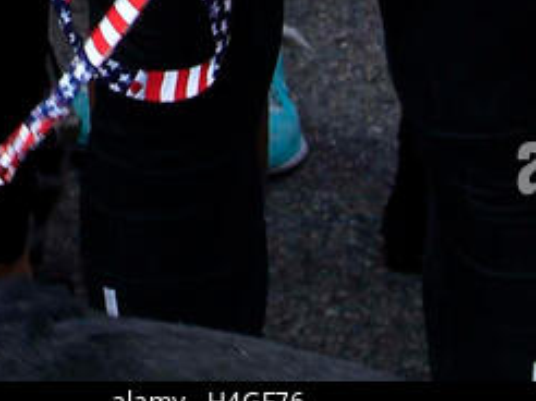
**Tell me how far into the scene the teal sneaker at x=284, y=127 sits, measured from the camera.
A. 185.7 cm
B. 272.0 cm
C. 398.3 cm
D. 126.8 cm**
B

